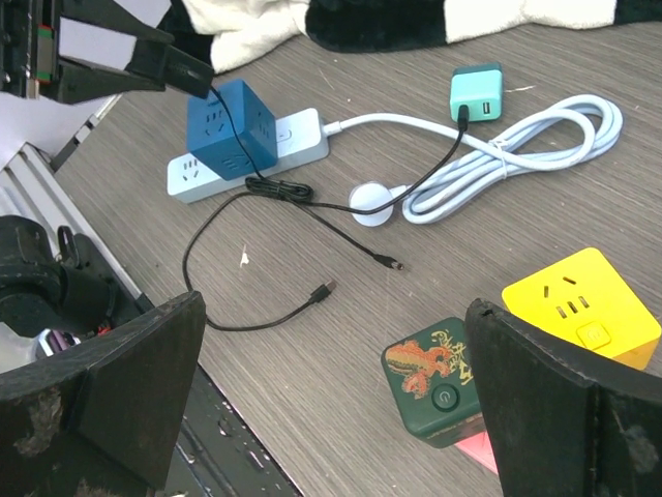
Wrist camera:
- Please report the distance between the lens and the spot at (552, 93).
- 0.372m or so.
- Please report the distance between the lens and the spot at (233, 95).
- 0.388m or so.
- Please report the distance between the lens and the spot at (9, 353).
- 0.515m or so.
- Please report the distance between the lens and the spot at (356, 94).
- 0.448m or so.
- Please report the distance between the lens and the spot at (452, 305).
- 0.348m or so.
